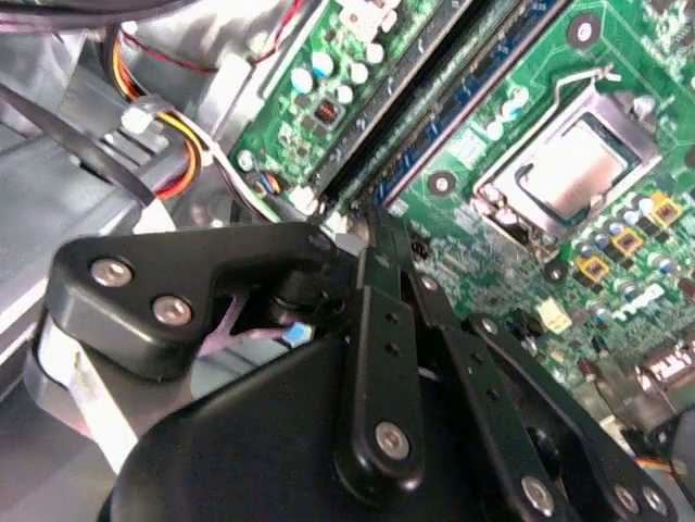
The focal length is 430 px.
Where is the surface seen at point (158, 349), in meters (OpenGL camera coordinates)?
(-0.030, -0.015, -0.069)

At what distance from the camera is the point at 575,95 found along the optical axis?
0.537 feet

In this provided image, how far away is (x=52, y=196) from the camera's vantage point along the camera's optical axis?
111 mm

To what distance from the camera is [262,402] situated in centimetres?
6.8

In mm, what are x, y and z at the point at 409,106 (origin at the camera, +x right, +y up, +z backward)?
(25, 59, -167)

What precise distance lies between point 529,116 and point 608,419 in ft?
0.53

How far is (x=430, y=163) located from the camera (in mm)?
184

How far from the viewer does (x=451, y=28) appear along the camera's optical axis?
0.15 meters

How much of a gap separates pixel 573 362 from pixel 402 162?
155 mm

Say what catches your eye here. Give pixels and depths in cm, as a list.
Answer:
- CPU socket (570, 174): 17.6 cm

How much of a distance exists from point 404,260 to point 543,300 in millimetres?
115

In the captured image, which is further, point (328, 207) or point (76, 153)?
point (328, 207)

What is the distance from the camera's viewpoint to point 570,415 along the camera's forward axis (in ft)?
0.32

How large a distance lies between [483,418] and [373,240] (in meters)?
0.07

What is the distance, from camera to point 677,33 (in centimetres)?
15.3

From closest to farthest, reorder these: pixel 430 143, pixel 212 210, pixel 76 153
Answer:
pixel 76 153 → pixel 430 143 → pixel 212 210

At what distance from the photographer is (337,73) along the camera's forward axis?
0.531 ft

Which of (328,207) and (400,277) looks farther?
(328,207)
